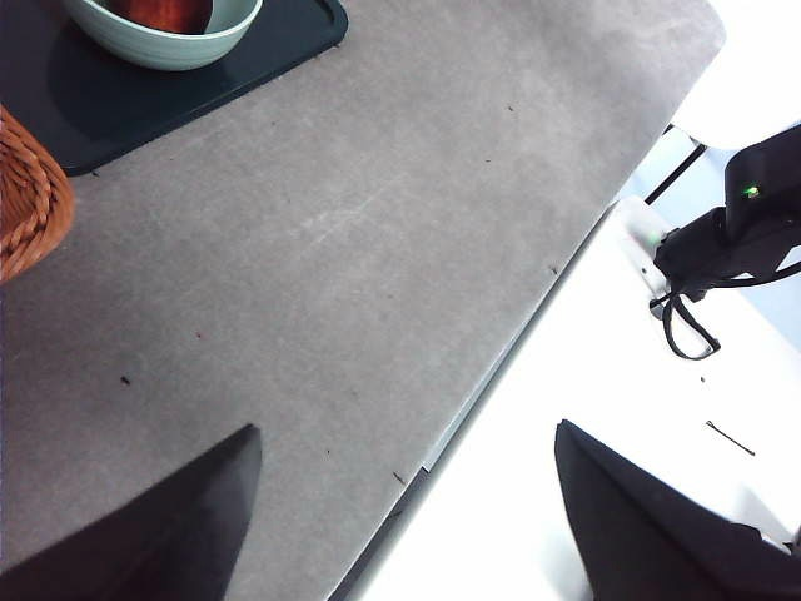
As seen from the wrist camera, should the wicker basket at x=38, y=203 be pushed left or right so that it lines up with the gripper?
right
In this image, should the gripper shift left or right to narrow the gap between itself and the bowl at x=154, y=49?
left
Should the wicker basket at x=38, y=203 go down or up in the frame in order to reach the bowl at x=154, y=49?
up
